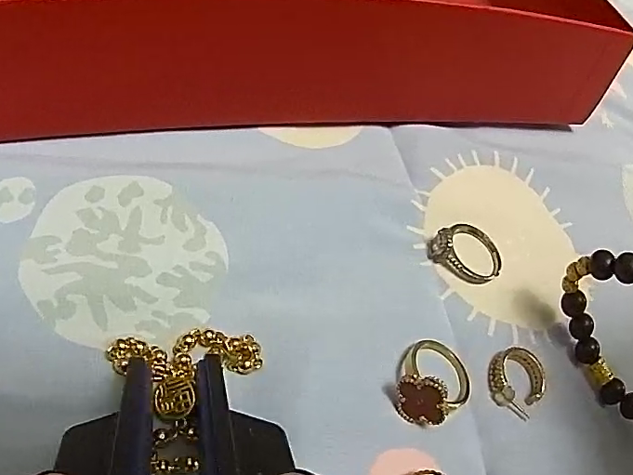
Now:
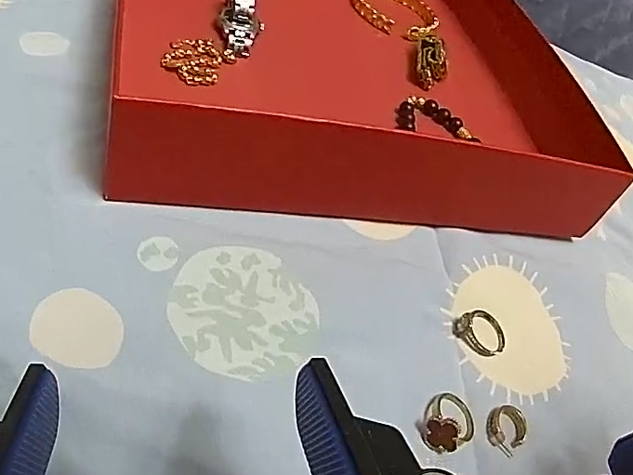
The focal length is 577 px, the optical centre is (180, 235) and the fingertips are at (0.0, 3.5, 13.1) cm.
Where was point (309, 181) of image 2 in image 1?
[208, 81]
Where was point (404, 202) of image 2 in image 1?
[342, 95]
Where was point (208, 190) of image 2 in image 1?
[78, 112]
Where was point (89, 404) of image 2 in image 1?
out of view
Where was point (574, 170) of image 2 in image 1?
[556, 29]
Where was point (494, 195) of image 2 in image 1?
[460, 74]
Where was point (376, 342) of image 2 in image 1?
[315, 281]
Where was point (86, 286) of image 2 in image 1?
out of view
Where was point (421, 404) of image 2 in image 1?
[391, 360]
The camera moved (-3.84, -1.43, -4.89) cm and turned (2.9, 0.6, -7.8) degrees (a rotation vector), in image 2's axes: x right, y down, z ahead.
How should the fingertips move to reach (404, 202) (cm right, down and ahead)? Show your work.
Match in image 1: (342, 95)
Lens distortion: too large to triangulate
Estimated depth ≈ 21.7 cm
Right of the camera ≈ 8.9 cm
Down from the camera ≈ -1.3 cm
Offset = (right, down, depth) - fingertips = (8.9, -1.3, 21.7) - (0.0, 3.5, 13.1) = (8.9, -4.8, 8.6) cm
Between the fingers? no
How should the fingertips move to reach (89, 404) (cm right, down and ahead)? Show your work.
Match in image 1: out of view, so can't triangulate
Estimated depth ≈ 16.4 cm
Right of the camera ≈ -2.7 cm
Down from the camera ≈ 5.0 cm
Offset = (right, down, depth) - fingertips = (-2.7, 5.0, 16.4) - (0.0, 3.5, 13.1) = (-2.7, 1.5, 3.3) cm
Between the fingers? no
